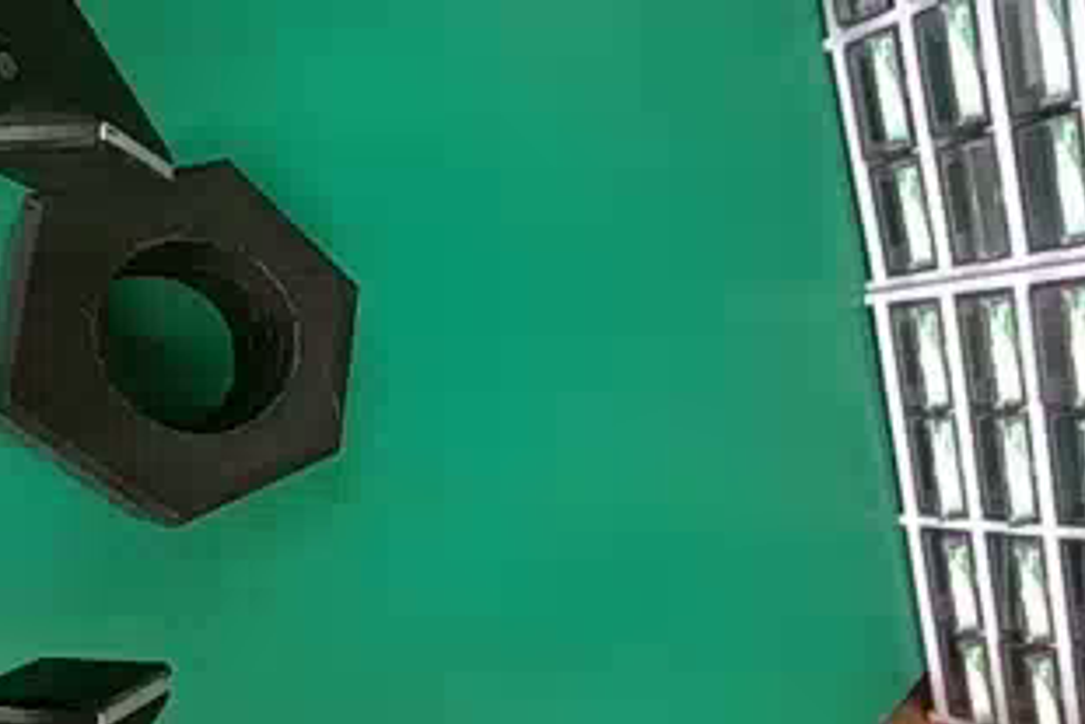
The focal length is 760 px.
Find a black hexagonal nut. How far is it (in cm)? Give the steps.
Pixel: (197, 229)
Edge pixels: (150, 514), (193, 170)
Size in pixels = √((193 − 150)² + (514 − 170)²) = 347 px
Actual size ≈ 8.9 cm
Depth = focal length × actual size ÷ size in pixels = 760 × 8.9 ÷ 347 = 19.5 cm
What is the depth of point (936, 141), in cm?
45.6
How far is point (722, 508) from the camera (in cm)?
41.5
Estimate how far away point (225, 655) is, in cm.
24.4
